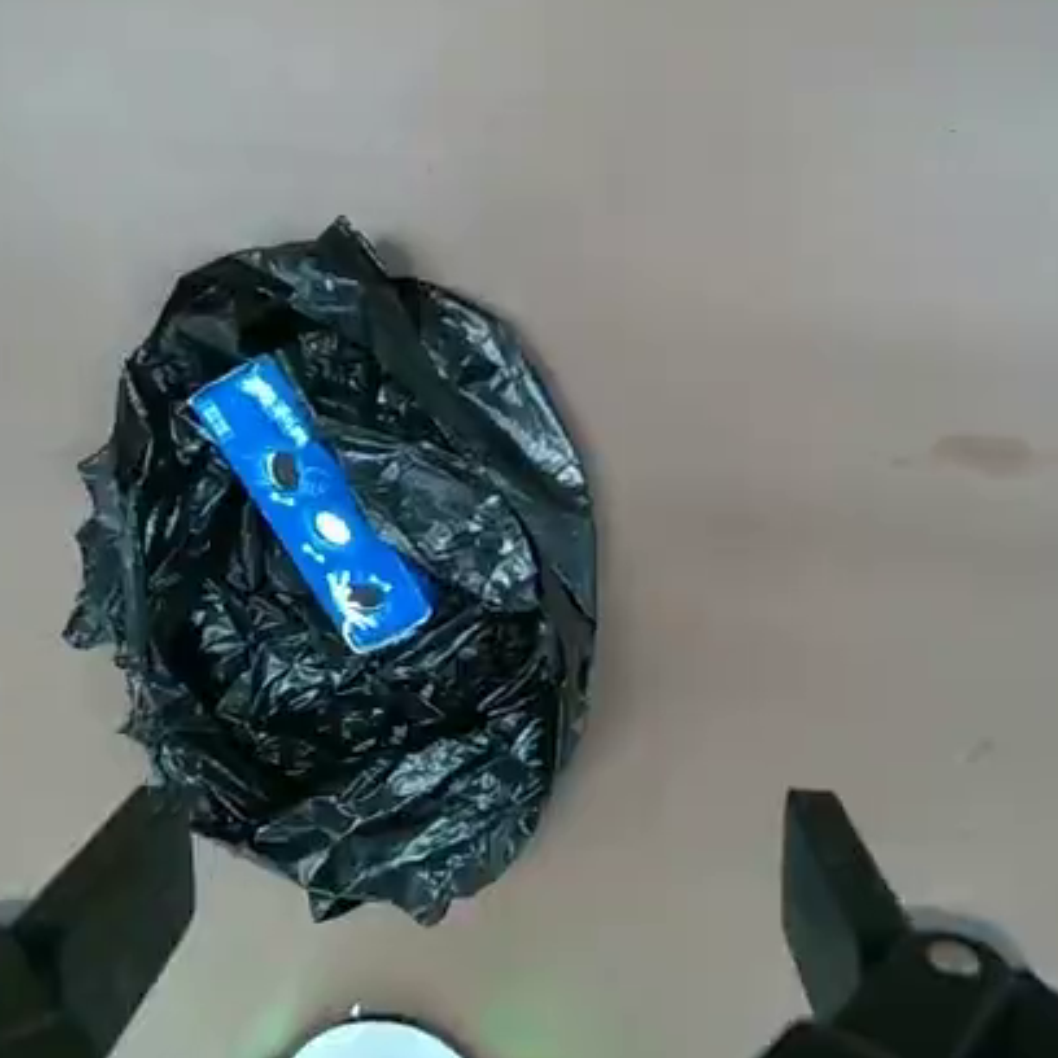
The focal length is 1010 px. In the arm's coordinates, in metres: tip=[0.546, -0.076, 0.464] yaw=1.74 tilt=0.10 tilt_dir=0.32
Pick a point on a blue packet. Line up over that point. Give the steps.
Blue packet: pixel (258, 418)
Spot straight below the gripper: (534, 398)
Offset right in the picture ≈ -0.151 m
Offset up in the picture ≈ -0.006 m
Picture right, in the arm's axes = (cos(yaw), sin(yaw)) = (cos(1.74), sin(1.74)) = (-0.168, 0.986)
Picture up, in the arm's axes = (-sin(yaw), cos(yaw)) = (-0.986, -0.168)
Move = offset right * picture right + offset up * picture up = -0.151 * (-0.168, 0.986) + (-0.006) * (-0.986, -0.168) = (0.031, -0.148) m
Goal = tip + move = (0.546, -0.076) + (0.031, -0.148) = (0.577, -0.224) m
Length of the move = sqrt(0.031^2 + (-0.148)^2) = 0.151 m
Lined up already (within 0.02 m)? 0.151 >= 0.02, so no
